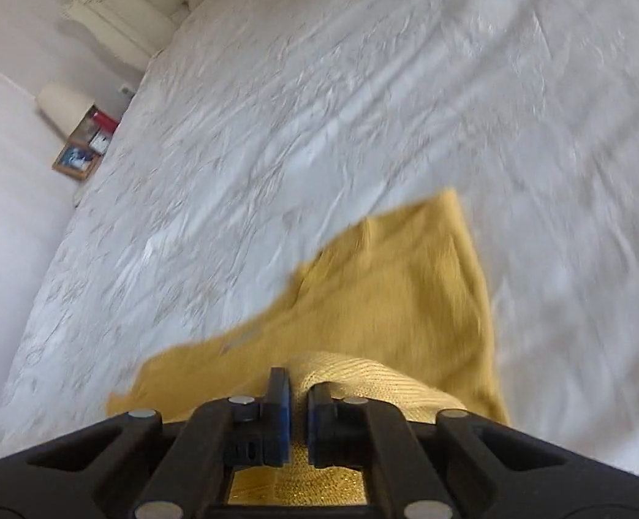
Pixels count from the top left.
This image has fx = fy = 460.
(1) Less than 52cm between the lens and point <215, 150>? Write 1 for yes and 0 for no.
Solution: 0
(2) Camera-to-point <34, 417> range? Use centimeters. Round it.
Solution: The range from the camera to point <34, 417> is 65cm.
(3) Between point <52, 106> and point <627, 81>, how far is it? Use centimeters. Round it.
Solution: Point <52, 106> lies at a distance from point <627, 81> of about 199cm.
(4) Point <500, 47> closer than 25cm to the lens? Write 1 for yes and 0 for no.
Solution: 0
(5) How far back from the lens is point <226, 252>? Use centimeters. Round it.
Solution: In this image, the depth of point <226, 252> is roughly 49cm.
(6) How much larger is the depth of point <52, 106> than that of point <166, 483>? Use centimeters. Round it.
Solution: The depth of point <52, 106> minus the depth of point <166, 483> comes out to 156cm.
